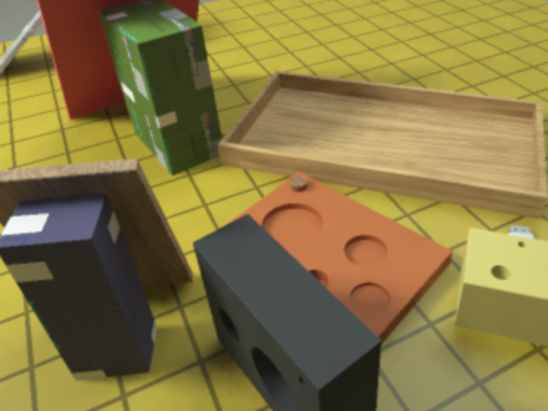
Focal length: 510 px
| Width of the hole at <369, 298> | 2.6cm |
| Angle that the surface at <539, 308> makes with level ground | 90 degrees |
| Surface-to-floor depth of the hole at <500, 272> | 0.8cm |
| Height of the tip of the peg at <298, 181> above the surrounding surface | 0.6cm |
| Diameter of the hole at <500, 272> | 1.2cm |
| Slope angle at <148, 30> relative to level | 0 degrees |
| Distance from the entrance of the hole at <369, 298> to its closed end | 0.4cm |
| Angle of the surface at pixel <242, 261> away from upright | 90 degrees |
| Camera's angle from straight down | 49 degrees |
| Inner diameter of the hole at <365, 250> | 3.1cm |
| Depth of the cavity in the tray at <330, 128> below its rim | 1.7cm |
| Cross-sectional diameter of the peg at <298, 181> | 1.4cm |
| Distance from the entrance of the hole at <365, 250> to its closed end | 0.6cm |
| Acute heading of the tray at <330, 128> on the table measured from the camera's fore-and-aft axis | 65 degrees |
